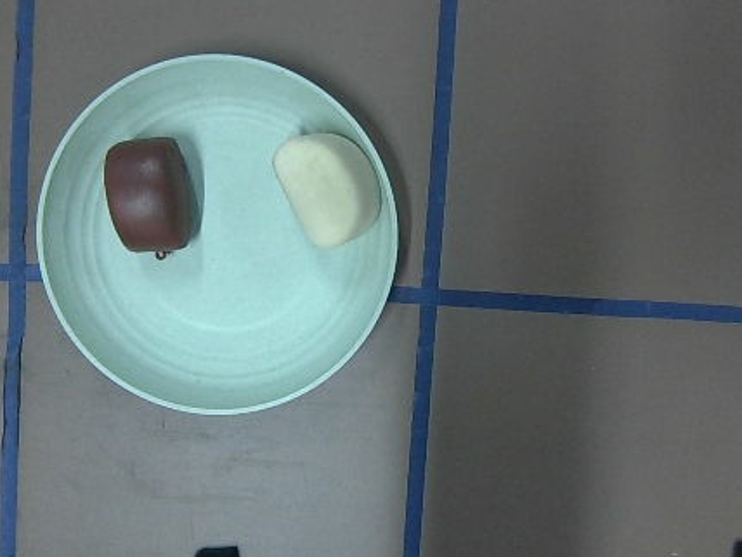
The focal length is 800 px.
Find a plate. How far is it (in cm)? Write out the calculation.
Position in the image: (231, 325)
Opposite edges: (195, 55), (240, 412)
Size in pixels = √((240 - 195)² + (412 - 55)²) = 360 px
True size ≈ 20.1 cm
Depth = focal length × true size / size in pixels = 800 × 20.1 / 360 = 44.7 cm
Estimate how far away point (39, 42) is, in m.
0.47
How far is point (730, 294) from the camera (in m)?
0.48
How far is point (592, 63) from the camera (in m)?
0.47
